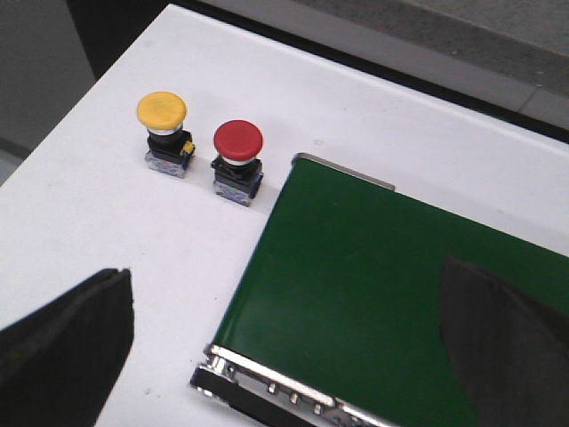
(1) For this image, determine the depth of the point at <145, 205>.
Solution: 37.7 cm or so.
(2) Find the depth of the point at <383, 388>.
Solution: It's about 25.6 cm away.
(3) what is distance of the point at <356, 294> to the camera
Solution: Roughly 28.4 cm from the viewpoint.
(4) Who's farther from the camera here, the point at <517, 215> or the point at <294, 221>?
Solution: My answer is the point at <517, 215>.
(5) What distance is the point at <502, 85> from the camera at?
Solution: Estimated at 44.2 cm.
